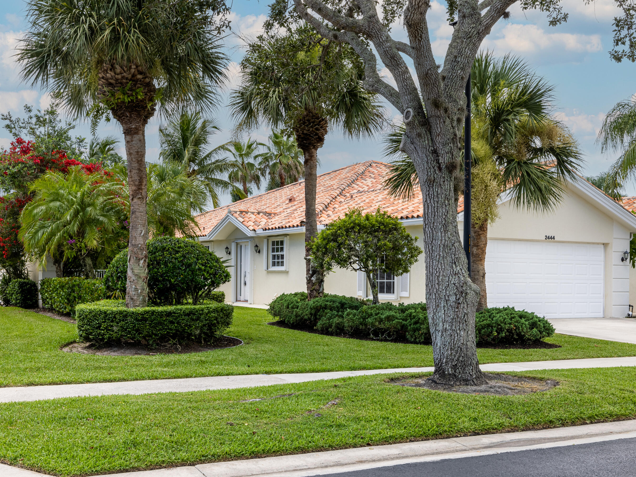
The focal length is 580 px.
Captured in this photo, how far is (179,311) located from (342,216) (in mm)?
8856

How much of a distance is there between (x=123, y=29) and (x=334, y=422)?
8.06 meters

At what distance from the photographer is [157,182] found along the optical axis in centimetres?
1928

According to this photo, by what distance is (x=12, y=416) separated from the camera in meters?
5.73

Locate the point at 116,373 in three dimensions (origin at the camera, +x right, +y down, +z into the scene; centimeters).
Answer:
(-288, 193, 830)

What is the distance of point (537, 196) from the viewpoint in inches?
512

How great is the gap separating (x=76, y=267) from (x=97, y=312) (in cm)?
963

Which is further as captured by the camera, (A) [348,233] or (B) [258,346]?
(A) [348,233]

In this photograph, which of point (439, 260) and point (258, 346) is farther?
point (258, 346)

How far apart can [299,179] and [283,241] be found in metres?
19.0

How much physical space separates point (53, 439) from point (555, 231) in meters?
15.7

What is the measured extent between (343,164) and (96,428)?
2338 centimetres

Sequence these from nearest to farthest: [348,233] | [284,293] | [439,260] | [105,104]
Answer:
[439,260], [105,104], [348,233], [284,293]

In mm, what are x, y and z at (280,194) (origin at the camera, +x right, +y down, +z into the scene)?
(-1737, -2033, 26794)

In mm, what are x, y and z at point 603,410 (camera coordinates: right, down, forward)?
(3161, 1909, 6324)

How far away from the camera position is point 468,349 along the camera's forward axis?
7219 mm

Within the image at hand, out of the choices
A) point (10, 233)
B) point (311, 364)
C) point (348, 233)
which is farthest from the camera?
point (10, 233)

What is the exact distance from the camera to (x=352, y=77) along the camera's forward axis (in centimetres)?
1428

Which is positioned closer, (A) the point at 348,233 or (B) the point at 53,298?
(A) the point at 348,233

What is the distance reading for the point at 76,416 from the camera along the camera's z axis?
18.7ft

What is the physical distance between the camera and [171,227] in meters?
16.5

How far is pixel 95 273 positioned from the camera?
58.5 ft

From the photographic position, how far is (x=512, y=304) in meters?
16.6
